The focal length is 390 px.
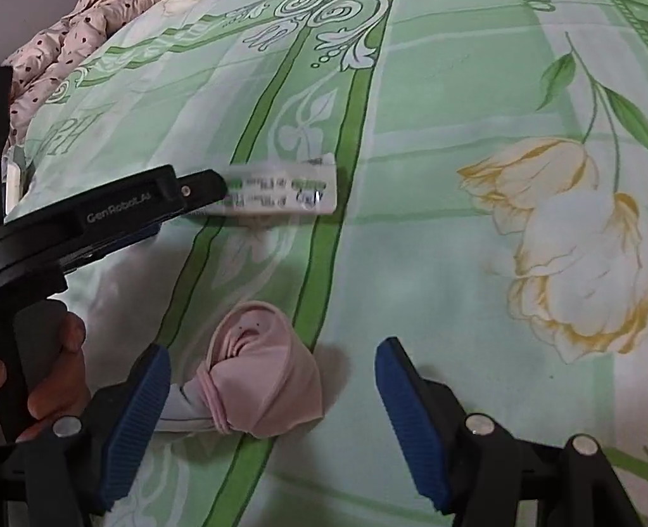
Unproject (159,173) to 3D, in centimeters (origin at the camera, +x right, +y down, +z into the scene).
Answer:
(-6.4, -3.6, 14.1)

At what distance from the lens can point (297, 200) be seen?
0.20m

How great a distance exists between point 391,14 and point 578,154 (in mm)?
233

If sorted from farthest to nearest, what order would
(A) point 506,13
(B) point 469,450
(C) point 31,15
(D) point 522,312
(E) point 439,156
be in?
(C) point 31,15
(A) point 506,13
(E) point 439,156
(D) point 522,312
(B) point 469,450

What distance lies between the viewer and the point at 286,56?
1.080 feet

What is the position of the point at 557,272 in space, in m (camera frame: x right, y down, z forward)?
(0.094, 0.004, 0.136)

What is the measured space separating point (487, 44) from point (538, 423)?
0.24 metres

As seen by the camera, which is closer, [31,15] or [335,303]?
[335,303]

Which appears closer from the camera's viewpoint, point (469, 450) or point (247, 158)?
point (469, 450)

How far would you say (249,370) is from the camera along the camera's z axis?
13.8 cm

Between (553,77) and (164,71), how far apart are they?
444 mm

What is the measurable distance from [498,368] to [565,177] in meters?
0.09

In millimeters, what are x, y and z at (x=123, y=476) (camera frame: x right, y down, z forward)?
(-43, 49, 69)

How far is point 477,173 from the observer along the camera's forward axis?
7.00 inches

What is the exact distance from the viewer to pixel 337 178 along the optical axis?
0.22 metres

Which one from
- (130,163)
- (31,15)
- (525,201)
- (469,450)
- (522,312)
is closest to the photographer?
(469,450)

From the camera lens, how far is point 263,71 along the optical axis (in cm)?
32.7

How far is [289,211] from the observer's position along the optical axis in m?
0.21

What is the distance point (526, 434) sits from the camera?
111 millimetres

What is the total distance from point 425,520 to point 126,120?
0.46 meters

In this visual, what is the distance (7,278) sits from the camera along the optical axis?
99mm

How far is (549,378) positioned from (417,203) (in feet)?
0.34

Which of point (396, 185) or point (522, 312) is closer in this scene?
point (522, 312)
